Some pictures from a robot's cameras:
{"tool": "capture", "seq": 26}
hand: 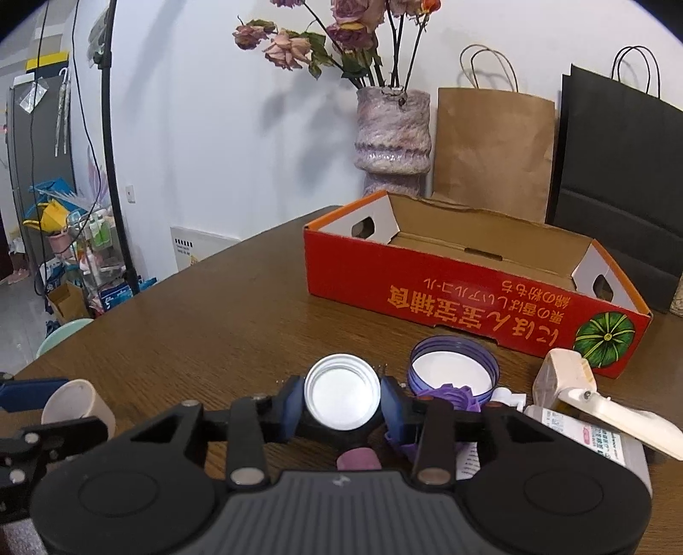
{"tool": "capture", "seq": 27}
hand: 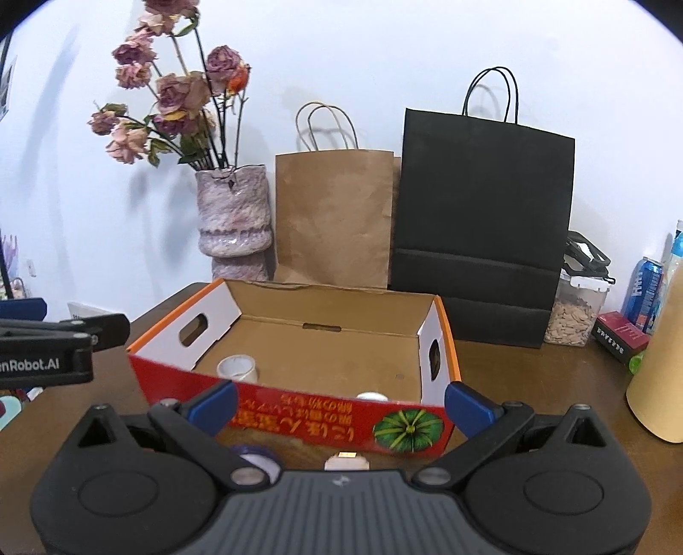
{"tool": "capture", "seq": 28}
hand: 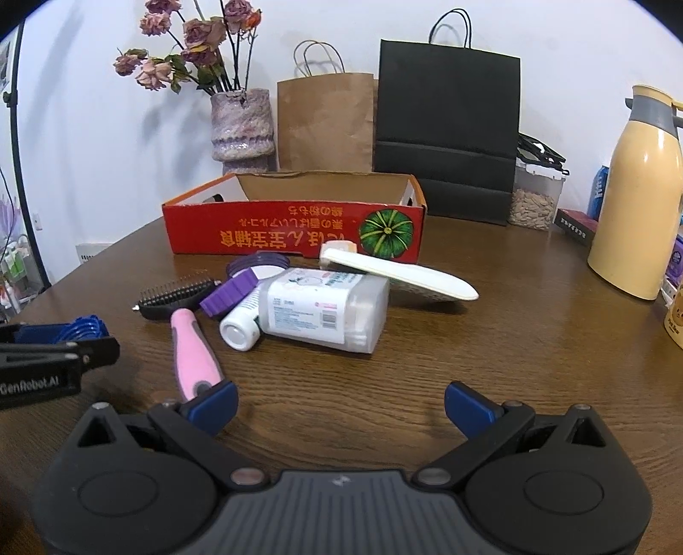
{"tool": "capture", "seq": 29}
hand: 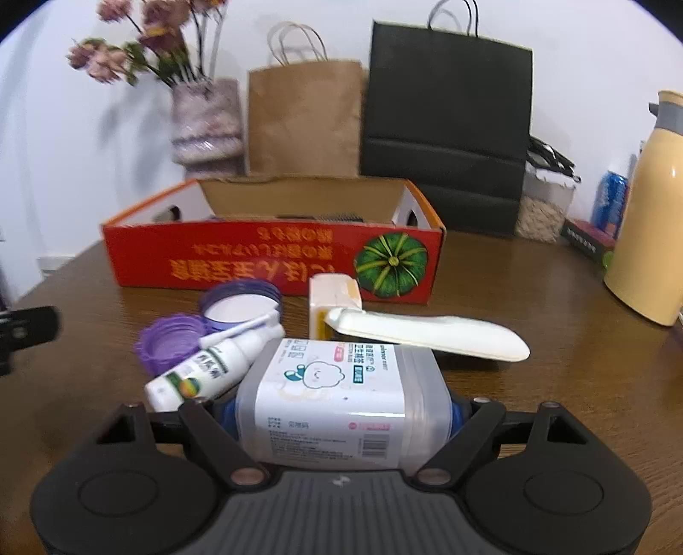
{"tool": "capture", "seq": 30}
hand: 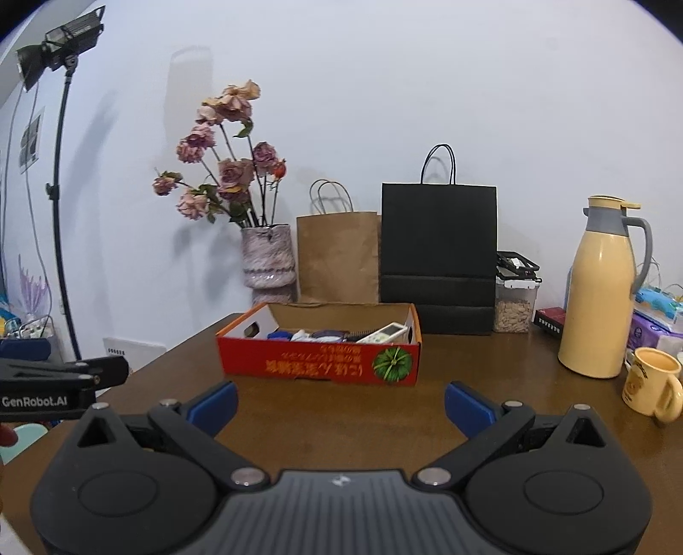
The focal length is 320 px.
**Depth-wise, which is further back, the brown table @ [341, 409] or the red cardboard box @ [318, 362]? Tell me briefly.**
The red cardboard box, by depth.

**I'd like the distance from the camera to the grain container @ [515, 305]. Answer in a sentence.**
I'd say 63.7cm.

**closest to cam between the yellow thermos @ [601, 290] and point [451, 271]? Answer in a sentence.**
The yellow thermos @ [601, 290] is nearer.

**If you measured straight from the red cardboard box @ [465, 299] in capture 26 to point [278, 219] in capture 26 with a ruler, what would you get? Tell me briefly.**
Just about 65.6cm.

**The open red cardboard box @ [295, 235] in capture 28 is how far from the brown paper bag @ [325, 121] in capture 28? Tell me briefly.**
~33.2cm

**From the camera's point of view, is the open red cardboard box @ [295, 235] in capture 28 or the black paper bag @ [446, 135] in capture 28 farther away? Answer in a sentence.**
The more distant is the black paper bag.

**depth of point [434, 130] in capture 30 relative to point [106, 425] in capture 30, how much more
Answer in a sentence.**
It's 60.0cm deeper.

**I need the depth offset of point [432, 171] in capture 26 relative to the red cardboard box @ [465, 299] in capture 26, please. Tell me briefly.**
Looks like 28.8cm.

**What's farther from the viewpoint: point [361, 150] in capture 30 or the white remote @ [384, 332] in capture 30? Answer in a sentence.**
It would be point [361, 150] in capture 30.

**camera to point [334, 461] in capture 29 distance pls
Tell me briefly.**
Around 9.4cm.

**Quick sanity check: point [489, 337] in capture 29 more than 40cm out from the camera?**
nope

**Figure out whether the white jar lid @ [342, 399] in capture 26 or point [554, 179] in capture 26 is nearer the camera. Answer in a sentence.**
That's the white jar lid @ [342, 399] in capture 26.

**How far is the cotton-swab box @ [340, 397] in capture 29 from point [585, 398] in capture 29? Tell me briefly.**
Roughly 20.0cm in a straight line.

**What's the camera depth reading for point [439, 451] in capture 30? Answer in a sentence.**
Its depth is about 31.8cm.

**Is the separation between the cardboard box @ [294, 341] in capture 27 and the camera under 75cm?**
yep

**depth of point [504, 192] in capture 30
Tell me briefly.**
About 66.8cm.

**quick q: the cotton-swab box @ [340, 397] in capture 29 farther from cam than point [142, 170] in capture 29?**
nope

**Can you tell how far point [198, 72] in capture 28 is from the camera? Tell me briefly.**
Roughly 45.8cm from the viewpoint.

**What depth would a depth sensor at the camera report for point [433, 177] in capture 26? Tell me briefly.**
Estimated at 54.3cm.

